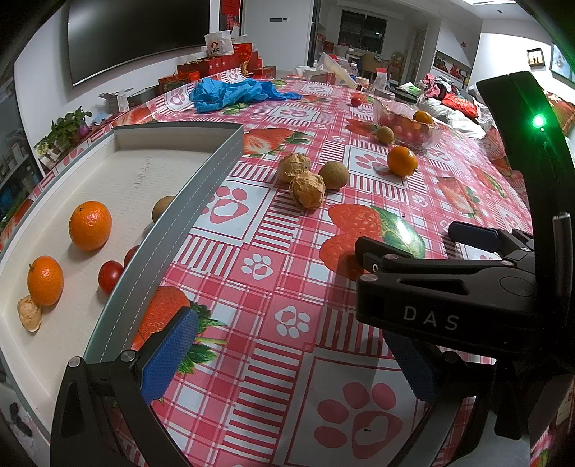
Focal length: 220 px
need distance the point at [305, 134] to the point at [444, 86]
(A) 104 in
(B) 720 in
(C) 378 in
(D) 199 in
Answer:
A
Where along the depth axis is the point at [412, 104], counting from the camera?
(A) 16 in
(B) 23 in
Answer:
B
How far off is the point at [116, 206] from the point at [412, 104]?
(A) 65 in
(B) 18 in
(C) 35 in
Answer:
C
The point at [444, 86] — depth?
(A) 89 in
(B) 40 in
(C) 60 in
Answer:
C
